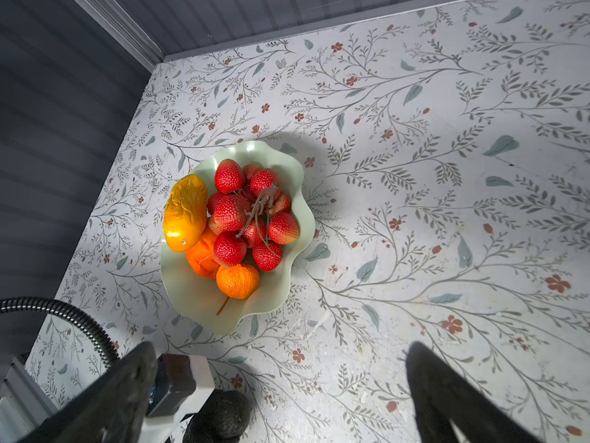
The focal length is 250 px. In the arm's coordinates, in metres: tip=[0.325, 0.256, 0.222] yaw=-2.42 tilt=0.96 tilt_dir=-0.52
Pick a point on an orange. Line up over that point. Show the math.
Orange: at (238, 280)
Going straight down, the gripper lands at: (363, 339)
Gap right in the image ≈ -0.129 m
Gap up in the image ≈ 0.061 m
Image right, in the arm's axes = (cos(yaw), sin(yaw)) = (cos(-2.42), sin(-2.42)) = (-0.751, -0.661)
Image up, in the arm's axes = (-sin(yaw), cos(yaw)) = (0.661, -0.751)
Move = gap right × image right + gap up × image up = -0.129 × (-0.751, -0.661) + 0.061 × (0.661, -0.751) = (0.137, 0.039) m
Target = tip + move = (0.325, 0.256) + (0.137, 0.039) = (0.462, 0.295) m
Distance to move = √(0.137² + 0.039²) = 0.142 m
Lined up before the move (within 0.02 m)? 0.142 ≥ 0.02, so no
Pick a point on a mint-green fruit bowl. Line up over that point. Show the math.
Mint-green fruit bowl: at (196, 295)
Going straight down, the gripper lands at: (363, 339)
Gap right in the image ≈ -0.199 m
Gap up in the image ≈ 0.049 m
Image right, in the arm's axes = (cos(yaw), sin(yaw)) = (cos(-2.42), sin(-2.42)) = (-0.751, -0.661)
Image up, in the arm's axes = (-sin(yaw), cos(yaw)) = (0.661, -0.751)
Move = gap right × image right + gap up × image up = -0.199 × (-0.751, -0.661) + 0.049 × (0.661, -0.751) = (0.182, 0.095) m
Target = tip + move = (0.325, 0.256) + (0.182, 0.095) = (0.507, 0.351) m
Distance to move = √(0.182² + 0.095²) = 0.205 m
Lined up before the move (within 0.02 m)? 0.205 ≥ 0.02, so no
